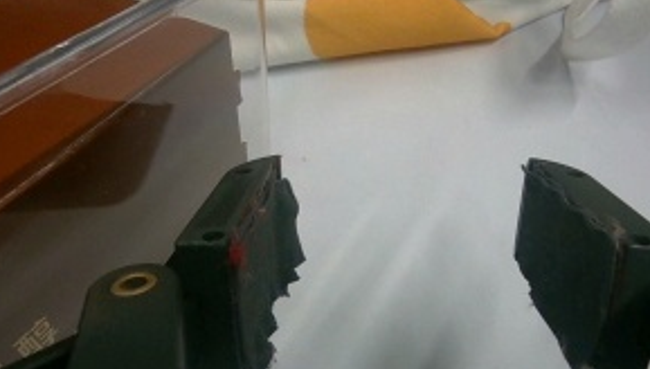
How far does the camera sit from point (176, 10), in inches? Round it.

Around 3 in.

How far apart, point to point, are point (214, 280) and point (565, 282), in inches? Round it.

2 in

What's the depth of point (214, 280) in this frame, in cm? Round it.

Point (214, 280) sits about 6 cm away.

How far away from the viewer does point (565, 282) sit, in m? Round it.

I'd estimate 0.08 m.

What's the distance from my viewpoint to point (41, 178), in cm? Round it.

8 cm, roughly.

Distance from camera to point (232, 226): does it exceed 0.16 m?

No.

